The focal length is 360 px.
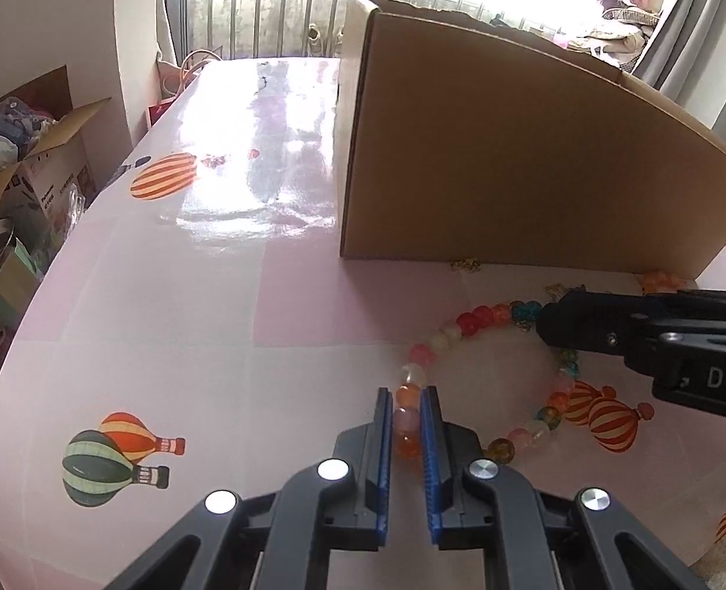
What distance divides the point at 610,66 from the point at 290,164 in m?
0.33

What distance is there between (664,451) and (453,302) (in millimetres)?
129

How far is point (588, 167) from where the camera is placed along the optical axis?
0.13 meters

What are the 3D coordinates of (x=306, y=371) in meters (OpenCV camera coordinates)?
(-0.021, 0.028, 0.129)

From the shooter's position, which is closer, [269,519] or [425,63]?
[269,519]

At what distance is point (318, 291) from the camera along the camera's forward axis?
15.4cm

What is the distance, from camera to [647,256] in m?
0.18

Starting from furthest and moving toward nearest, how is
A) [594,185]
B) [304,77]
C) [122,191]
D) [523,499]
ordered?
[304,77] > [122,191] > [594,185] > [523,499]

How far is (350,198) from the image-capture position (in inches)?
5.54

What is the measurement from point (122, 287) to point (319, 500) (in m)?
0.14

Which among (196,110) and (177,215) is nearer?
(177,215)

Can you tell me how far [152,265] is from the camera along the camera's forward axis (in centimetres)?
15.4

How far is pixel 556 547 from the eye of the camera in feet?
0.18

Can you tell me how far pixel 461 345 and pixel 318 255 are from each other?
0.08m

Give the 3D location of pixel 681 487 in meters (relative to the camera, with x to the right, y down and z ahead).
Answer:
(0.146, 0.089, 0.099)

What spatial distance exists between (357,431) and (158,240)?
0.14 metres

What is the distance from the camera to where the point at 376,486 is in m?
0.07

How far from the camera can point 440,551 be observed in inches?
3.55

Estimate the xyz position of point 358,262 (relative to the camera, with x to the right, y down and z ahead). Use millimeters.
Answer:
(-2, -15, 167)

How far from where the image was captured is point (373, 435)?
90 mm

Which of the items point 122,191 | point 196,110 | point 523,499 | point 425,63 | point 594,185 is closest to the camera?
point 523,499

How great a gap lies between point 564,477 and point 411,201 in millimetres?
126
